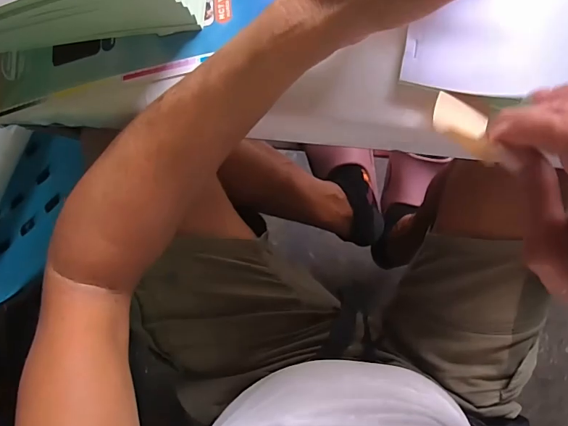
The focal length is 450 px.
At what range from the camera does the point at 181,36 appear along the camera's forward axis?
0.283m

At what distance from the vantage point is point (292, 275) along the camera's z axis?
0.546 m

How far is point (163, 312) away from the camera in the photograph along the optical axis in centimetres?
46.0

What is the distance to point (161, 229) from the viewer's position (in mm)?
273

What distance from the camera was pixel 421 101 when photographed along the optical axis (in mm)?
270

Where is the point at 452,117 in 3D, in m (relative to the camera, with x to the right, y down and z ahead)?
(0.097, -0.055, 0.241)

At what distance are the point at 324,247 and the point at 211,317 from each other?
0.614 metres

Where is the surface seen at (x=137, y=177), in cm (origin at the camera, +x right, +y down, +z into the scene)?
(-8.4, -2.0, 24.5)

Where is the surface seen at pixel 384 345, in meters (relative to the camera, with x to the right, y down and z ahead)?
(0.111, 0.150, 0.476)

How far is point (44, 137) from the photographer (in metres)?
0.666

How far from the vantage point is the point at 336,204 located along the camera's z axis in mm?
663

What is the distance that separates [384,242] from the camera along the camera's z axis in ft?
2.471

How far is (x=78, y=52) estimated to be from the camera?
0.941 ft
